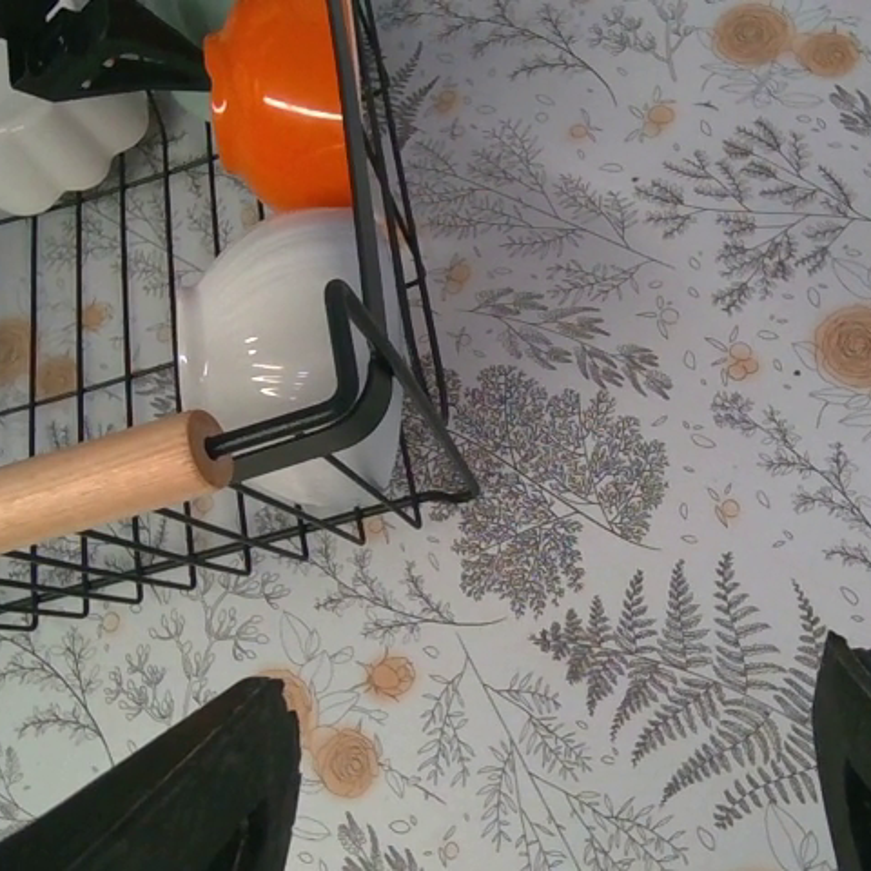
If I poke the white bowl at (4, 149) on its right side, will it slide toward the centre of the photo?
no
Splitting the photo down the middle, which half would be wrong to throw away if the white bowl at (4, 149) is needed, right or left?
left
